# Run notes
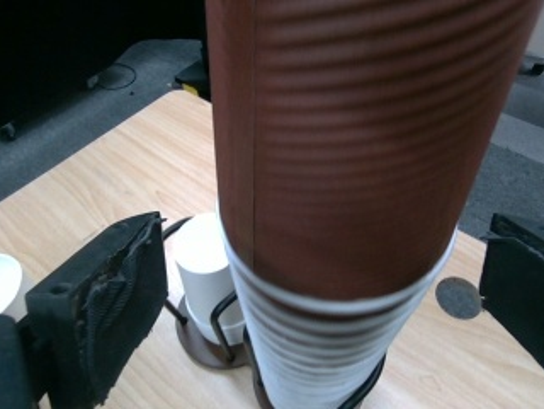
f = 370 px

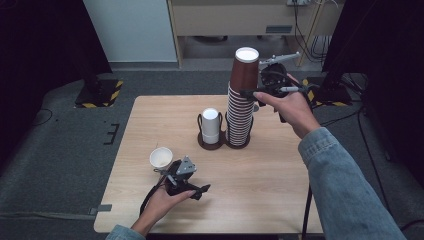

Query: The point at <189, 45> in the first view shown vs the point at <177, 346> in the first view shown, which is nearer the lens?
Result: Closer: the point at <177, 346> in the first view shown
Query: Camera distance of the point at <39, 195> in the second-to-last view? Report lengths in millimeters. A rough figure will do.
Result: Depth: 522 millimeters.
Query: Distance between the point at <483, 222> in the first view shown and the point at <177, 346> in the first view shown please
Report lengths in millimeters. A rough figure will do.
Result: It's about 1044 millimeters.
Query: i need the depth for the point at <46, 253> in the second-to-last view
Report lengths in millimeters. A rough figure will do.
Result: I'd say 463 millimeters.
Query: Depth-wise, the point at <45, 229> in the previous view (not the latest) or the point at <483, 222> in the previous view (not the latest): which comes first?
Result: The point at <45, 229> in the previous view (not the latest) is in front.
